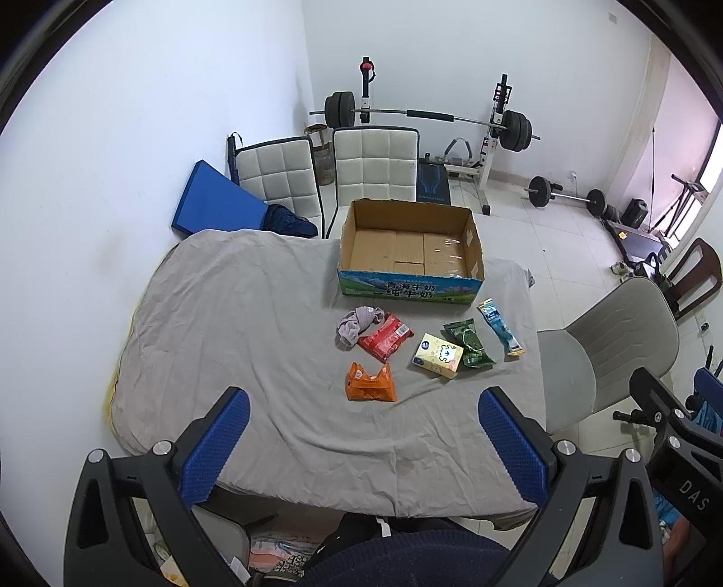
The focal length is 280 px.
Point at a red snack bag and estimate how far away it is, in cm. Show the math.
Location: (392, 333)
Edge pixels: (369, 352), (401, 322)
Size in pixels = √((401 - 369)² + (352 - 322)²) = 44 px
Physical size ≈ 10.3 cm
Distance from the camera = focal length × physical size / size in pixels = 280 × 10.3 / 44 = 65.5 cm
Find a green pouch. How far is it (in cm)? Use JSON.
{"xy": [463, 331], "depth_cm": 60.9}
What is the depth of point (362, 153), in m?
1.147
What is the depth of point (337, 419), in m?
0.531
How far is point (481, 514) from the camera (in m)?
0.406
